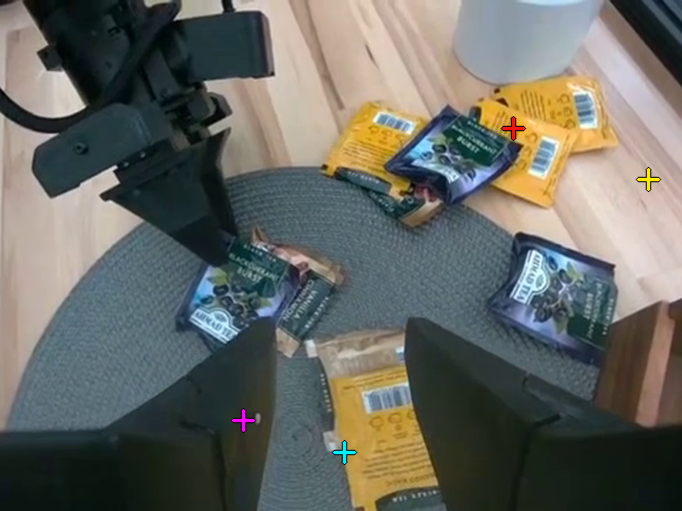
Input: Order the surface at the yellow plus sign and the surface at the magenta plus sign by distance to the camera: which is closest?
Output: the surface at the magenta plus sign
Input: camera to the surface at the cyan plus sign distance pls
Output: about 25.8 cm
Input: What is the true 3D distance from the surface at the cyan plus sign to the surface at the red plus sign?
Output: about 24.6 cm
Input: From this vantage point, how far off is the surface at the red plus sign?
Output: about 33.6 cm
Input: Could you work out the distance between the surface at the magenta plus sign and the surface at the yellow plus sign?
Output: about 35.3 cm
